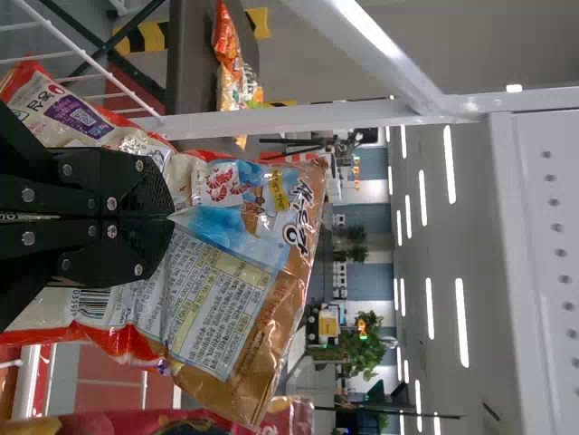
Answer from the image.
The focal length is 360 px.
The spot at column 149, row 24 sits 68 in from the camera.
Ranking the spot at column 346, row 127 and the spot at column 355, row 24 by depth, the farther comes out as the spot at column 346, row 127.
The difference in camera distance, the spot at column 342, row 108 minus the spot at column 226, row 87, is -34 in.
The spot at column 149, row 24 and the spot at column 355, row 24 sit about 76 in from each other.
